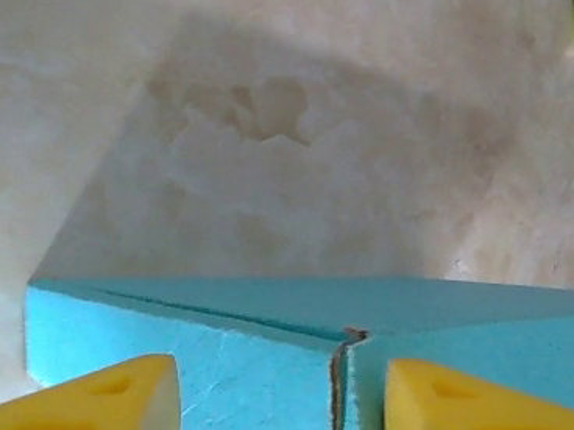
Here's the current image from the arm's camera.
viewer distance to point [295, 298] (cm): 17.9
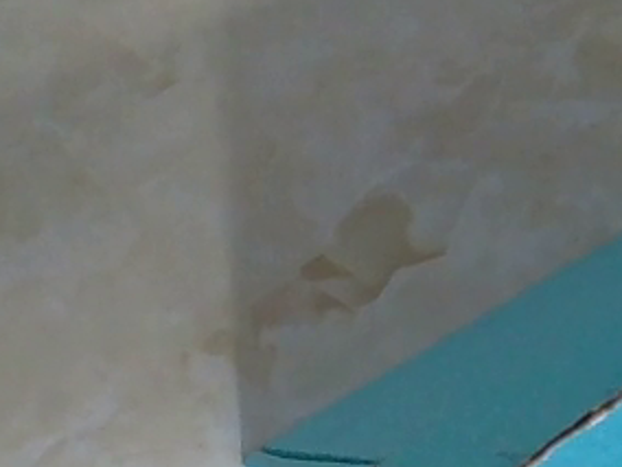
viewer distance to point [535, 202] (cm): 27.8
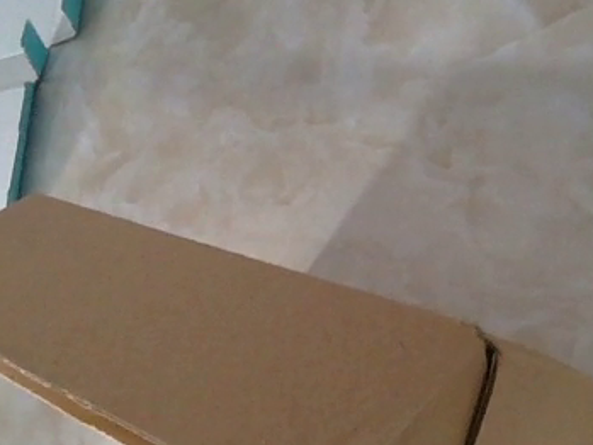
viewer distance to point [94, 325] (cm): 14.6
